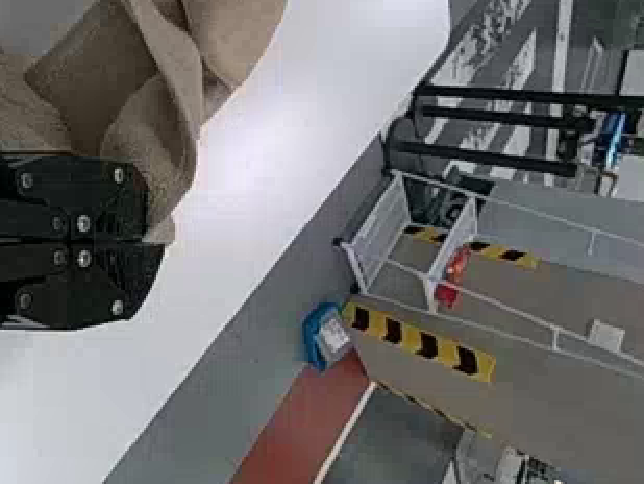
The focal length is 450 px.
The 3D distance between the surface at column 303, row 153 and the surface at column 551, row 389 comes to 181 cm.
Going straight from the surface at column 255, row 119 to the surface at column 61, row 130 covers 21 cm.
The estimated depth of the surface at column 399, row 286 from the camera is 240 cm.
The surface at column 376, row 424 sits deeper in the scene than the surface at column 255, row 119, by 282 cm.
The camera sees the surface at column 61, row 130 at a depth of 31 cm.
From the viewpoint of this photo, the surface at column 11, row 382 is 34 cm away.
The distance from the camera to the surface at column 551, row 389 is 189 cm.
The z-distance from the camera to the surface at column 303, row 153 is 55 cm.
